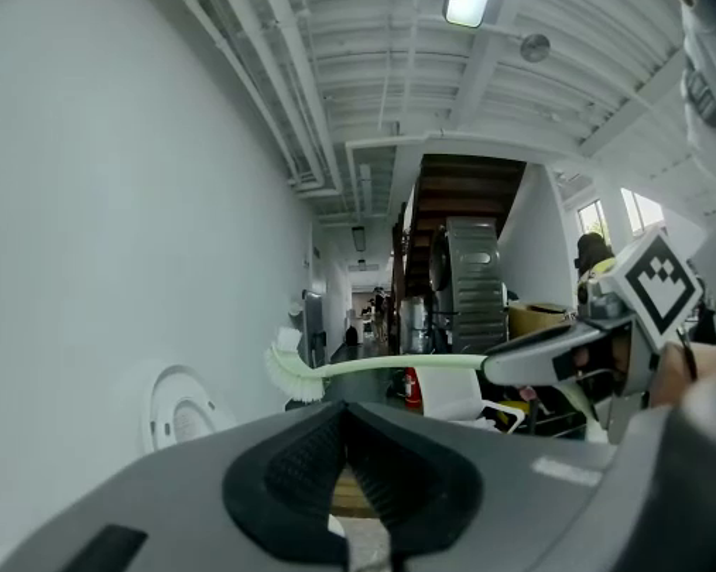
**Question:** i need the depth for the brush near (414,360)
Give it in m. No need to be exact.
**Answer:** 0.20 metres

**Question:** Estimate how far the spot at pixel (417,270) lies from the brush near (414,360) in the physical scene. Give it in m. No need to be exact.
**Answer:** 3.37 metres

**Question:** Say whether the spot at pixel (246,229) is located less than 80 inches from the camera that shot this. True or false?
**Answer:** True

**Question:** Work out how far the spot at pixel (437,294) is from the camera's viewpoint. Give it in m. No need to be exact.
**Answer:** 2.27 metres

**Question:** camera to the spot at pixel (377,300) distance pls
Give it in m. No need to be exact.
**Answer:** 3.86 metres

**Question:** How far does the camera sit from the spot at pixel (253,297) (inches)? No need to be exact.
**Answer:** 52 inches

